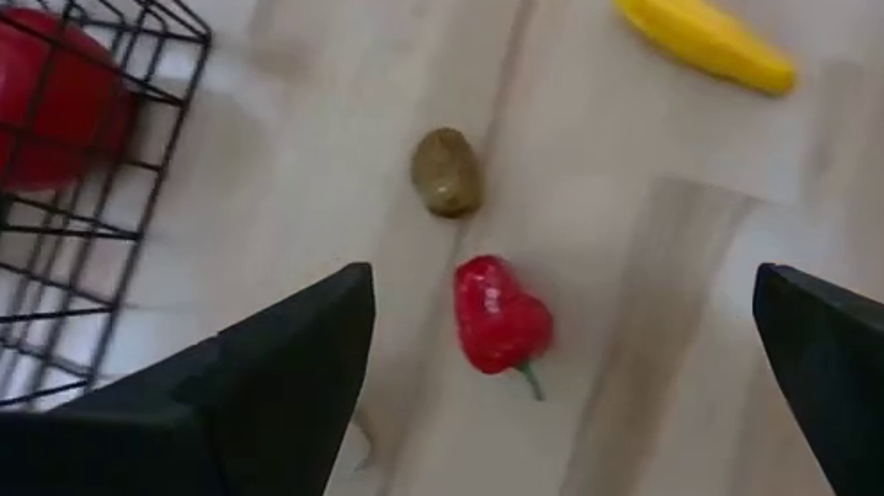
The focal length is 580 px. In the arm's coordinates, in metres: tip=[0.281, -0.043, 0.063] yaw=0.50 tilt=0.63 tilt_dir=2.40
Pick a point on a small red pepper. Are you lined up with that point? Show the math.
Small red pepper: pixel (502, 313)
Going straight down, the gripper lands at: (604, 302)
Offset right in the picture ≈ -0.028 m
Offset up in the picture ≈ -0.004 m
Picture right, in the arm's axes = (cos(yaw), sin(yaw)) = (cos(0.50), sin(0.50)) = (0.878, 0.479)
Picture up, in the arm's axes = (-sin(yaw), cos(yaw)) = (-0.479, 0.878)
Move = offset right × picture right + offset up × picture up = -0.028 × (0.878, 0.479) + (-0.004) × (-0.479, 0.878) = (-0.023, -0.017) m
Goal = tip + move = (0.281, -0.043) + (-0.023, -0.017) = (0.258, -0.060) m
Length of the move = √((-0.023)² + (-0.017)²) = 0.029 m
Lined up (within 0.02 m)? 0.029 ≥ 0.02, so no
